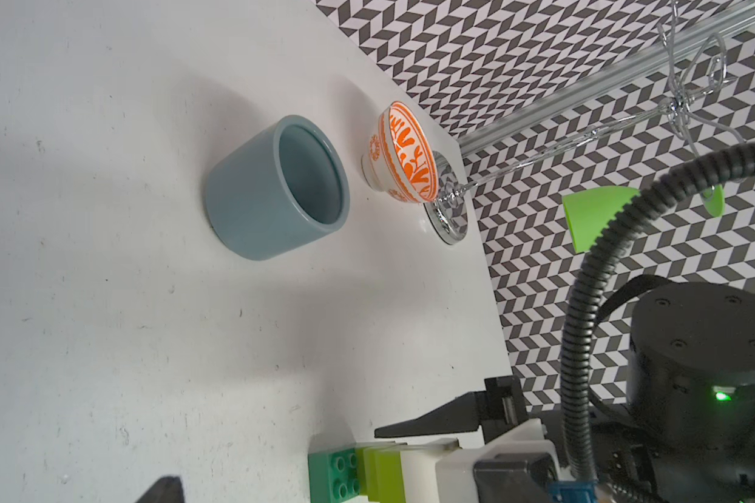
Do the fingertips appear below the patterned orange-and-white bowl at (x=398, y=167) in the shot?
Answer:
Yes
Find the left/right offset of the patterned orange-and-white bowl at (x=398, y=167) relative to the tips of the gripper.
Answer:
8.2 centimeters to the right
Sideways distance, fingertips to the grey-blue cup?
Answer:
2.7 centimeters to the left
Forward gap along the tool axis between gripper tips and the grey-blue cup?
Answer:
Around 17.3 centimeters
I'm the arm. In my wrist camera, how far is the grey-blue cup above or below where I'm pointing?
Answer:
1.1 centimeters up
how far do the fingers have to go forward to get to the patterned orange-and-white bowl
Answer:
Around 36.8 centimeters
